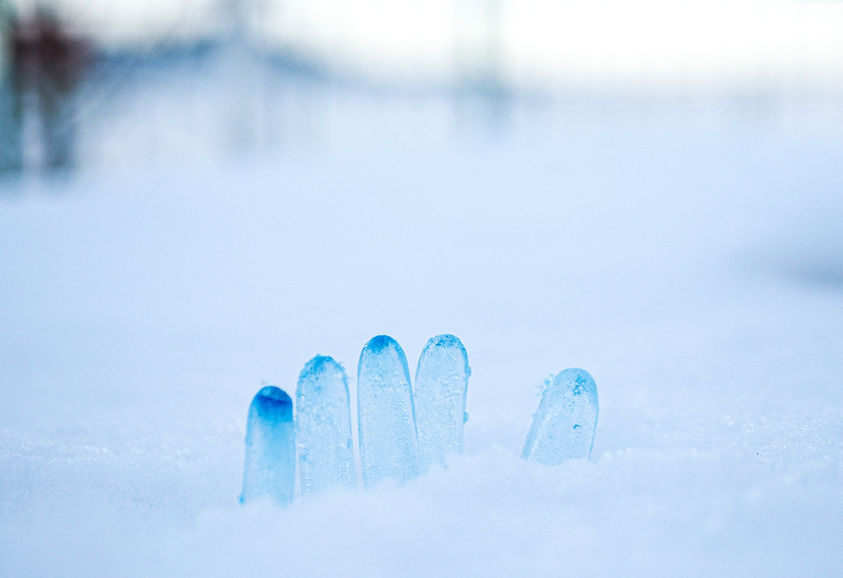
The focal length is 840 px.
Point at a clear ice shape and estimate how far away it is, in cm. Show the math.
Position in the image: (386, 413)
Opposite edges: (381, 335), (391, 479)
Apparent span = √((391 - 381)² + (479 - 335)²) = 144 px
True span ≈ 7.0 cm
Distance from the camera = focal length × true span / apparent span = 840 × 7.0 / 144 = 40.8 cm
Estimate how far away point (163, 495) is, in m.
0.426
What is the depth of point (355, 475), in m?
0.412
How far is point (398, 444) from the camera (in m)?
0.409
